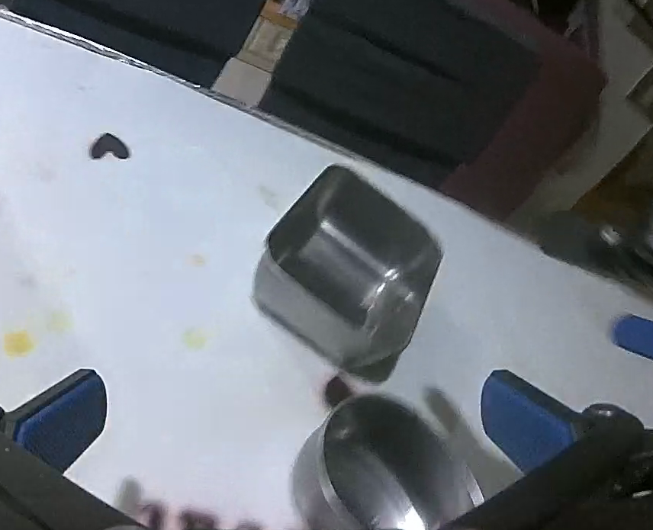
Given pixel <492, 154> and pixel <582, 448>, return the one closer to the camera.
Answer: Pixel <582, 448>.
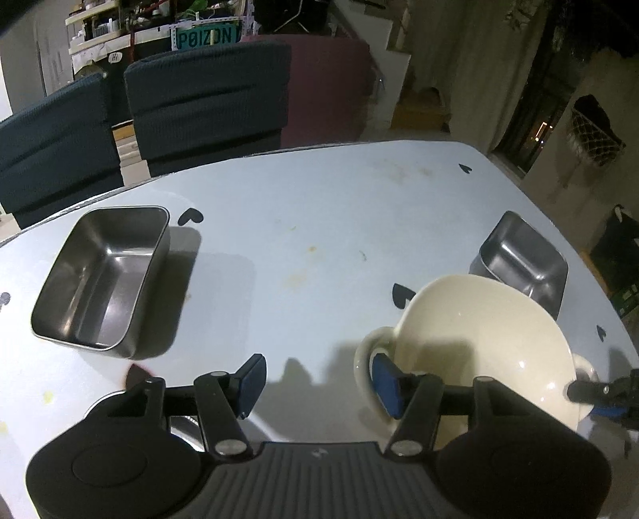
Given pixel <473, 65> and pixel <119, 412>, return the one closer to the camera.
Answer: Pixel <119, 412>.
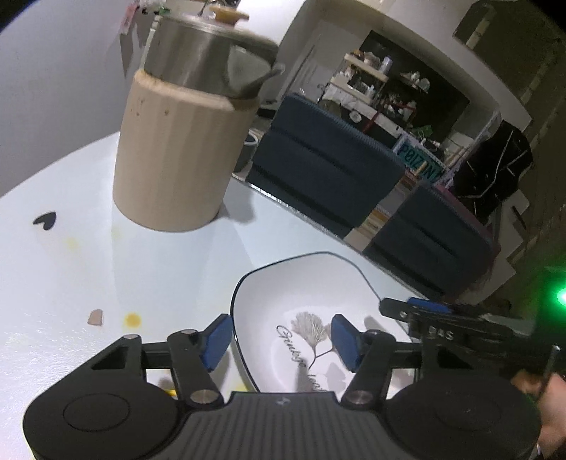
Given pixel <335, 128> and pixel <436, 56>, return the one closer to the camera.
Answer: Pixel <335, 128>.
